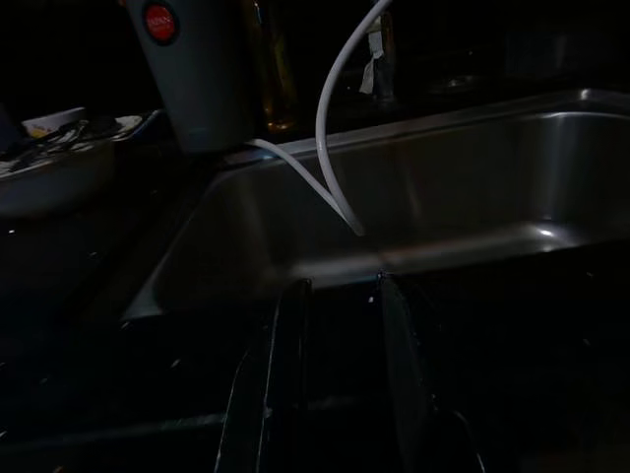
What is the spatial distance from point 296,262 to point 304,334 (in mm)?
495

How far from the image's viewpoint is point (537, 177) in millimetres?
516

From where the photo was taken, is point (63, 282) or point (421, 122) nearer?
point (63, 282)

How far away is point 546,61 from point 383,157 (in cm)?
24.7

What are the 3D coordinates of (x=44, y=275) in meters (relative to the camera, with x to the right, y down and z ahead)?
(-0.185, 0.033, 0.270)

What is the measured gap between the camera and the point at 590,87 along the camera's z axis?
49.0 cm

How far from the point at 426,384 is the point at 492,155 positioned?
0.510m

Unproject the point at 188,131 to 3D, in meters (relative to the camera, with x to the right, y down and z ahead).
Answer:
(-0.164, -0.125, 0.513)

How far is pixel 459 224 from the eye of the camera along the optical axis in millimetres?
556

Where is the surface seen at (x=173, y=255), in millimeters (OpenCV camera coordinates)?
(-121, 24, 340)

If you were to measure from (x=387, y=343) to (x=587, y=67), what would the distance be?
0.588 meters

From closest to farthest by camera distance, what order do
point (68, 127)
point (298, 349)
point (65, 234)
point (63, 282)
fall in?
point (298, 349), point (63, 282), point (65, 234), point (68, 127)

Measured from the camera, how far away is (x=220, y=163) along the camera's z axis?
0.530 meters

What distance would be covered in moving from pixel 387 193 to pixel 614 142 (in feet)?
0.865

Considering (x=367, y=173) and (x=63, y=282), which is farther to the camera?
(x=367, y=173)

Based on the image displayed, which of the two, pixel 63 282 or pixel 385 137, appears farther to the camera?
pixel 385 137

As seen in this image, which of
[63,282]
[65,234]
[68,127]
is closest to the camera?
[63,282]

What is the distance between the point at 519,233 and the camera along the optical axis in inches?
21.45

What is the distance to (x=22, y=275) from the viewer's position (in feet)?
0.897

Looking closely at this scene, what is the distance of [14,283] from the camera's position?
9.60 inches

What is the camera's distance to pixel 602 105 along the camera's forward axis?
1.516 feet

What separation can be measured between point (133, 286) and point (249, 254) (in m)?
0.248

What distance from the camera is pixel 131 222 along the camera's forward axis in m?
0.339
